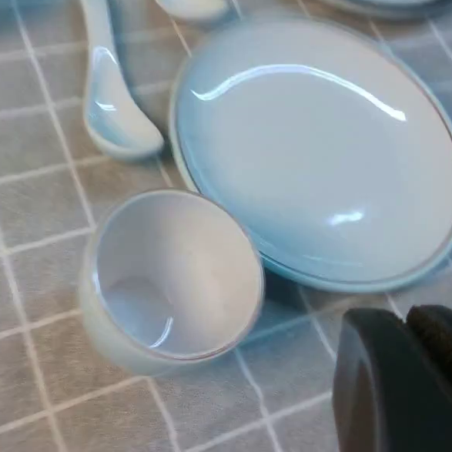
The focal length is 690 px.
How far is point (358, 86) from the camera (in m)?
0.437
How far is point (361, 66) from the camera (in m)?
0.439
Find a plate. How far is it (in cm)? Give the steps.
Position in the image: (318, 146)
Edges: (208, 38), (436, 266)
Apparent size = √((436 - 208)² + (266 - 38)²) = 322 px
True size ≈ 18.1 cm
Distance = focal length · true size / apparent size = 690 · 18.1 / 322 = 38.8 cm
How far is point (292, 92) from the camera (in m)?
0.426
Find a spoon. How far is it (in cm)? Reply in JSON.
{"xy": [126, 137], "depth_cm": 38.7}
